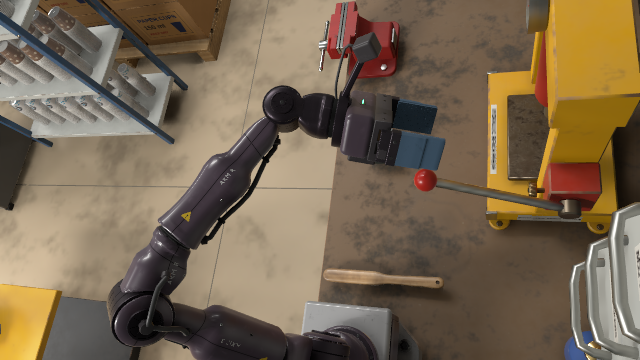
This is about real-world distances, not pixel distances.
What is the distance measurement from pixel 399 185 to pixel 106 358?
67.47 inches

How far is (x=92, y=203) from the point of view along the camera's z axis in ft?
8.45

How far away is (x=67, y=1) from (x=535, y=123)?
2.38 metres

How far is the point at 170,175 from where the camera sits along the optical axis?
2471mm

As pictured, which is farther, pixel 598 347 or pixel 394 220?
pixel 394 220

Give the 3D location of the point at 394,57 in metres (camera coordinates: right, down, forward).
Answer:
(0.197, -0.324, 1.257)

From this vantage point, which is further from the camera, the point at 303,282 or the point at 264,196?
the point at 264,196

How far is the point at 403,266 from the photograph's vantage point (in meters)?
1.07

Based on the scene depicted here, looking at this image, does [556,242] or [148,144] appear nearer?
[556,242]

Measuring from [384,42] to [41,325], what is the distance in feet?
5.12

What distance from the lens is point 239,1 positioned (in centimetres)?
277.0

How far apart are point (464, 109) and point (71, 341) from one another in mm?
2077

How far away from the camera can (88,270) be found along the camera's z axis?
95.30 inches

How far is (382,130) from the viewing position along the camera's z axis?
0.53m

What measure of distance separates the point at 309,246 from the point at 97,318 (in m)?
1.07

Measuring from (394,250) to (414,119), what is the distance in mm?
518

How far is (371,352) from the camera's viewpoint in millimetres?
831

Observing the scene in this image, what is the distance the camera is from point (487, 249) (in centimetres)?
102.4

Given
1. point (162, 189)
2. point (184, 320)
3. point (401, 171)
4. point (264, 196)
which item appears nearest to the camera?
point (184, 320)

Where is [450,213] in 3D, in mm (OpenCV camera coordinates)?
(296, 76, 1077)

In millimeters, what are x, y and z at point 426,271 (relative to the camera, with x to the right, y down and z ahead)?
(235, 202, 1048)

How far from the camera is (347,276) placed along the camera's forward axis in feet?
3.49

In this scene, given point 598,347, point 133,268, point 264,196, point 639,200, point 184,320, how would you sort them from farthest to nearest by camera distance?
point 264,196, point 639,200, point 598,347, point 184,320, point 133,268
